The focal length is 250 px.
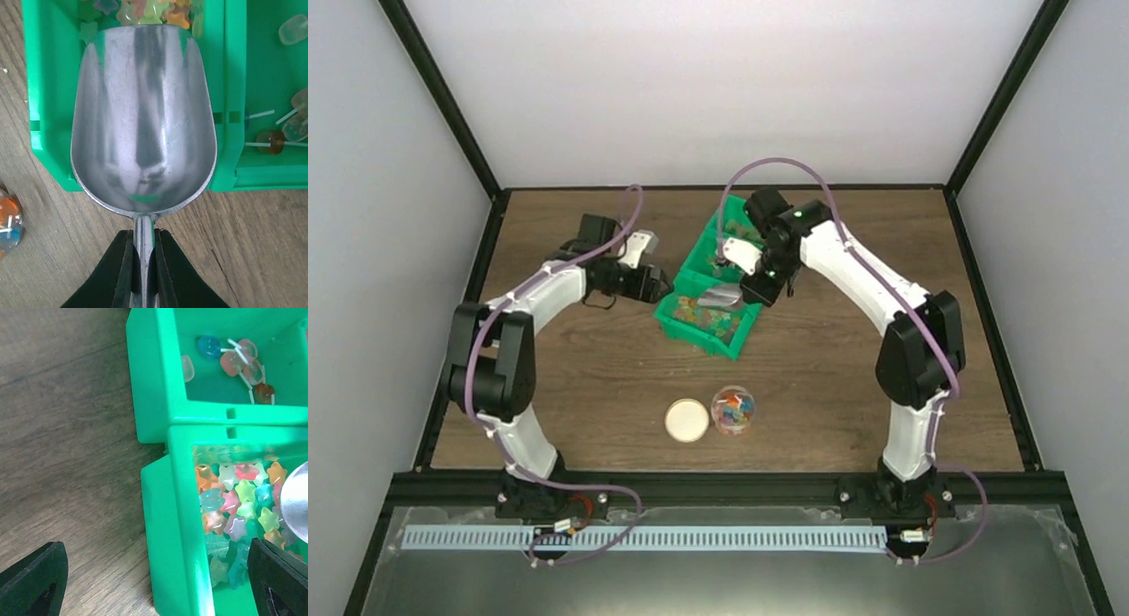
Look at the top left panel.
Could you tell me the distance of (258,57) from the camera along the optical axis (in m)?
0.216

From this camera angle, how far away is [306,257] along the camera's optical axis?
0.785 ft

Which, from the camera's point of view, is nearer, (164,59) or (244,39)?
(164,59)

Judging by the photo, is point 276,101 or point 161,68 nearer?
point 161,68

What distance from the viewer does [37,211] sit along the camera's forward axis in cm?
24.5

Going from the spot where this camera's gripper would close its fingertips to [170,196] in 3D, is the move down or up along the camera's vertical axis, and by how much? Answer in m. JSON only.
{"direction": "up", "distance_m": 0.019}

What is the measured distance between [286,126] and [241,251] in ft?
0.401

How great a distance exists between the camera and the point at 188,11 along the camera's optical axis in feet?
0.673

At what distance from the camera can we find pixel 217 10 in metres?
0.143

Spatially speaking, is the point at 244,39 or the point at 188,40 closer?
the point at 188,40

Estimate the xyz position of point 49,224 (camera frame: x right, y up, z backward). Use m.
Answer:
(-0.106, -0.072, -0.246)

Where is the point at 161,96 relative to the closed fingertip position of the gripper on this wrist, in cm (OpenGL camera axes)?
(0.7, 6.0, -1.4)

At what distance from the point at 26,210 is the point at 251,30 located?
267mm

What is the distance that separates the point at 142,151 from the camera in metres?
0.102

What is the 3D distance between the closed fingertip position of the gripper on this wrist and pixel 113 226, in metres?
0.157

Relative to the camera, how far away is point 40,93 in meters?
0.153

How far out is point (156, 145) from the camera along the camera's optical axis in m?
0.103

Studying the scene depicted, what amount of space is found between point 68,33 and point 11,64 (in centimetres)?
7.8

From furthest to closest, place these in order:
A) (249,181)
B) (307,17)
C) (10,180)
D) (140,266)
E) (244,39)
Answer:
(10,180), (307,17), (249,181), (244,39), (140,266)

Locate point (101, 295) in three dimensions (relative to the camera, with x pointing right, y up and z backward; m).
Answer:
(-0.011, -0.030, -0.052)

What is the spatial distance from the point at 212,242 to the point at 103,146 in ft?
0.593

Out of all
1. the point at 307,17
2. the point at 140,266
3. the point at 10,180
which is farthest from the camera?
the point at 10,180

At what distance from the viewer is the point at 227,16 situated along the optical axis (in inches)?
5.59

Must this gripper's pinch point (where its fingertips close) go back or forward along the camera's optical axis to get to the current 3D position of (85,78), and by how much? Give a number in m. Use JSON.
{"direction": "forward", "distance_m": 0.019}

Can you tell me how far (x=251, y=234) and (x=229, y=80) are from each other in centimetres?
15.8

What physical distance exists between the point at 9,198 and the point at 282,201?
0.261 meters

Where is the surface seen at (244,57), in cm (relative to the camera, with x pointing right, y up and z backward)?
(5.0, 5.4, -14.3)
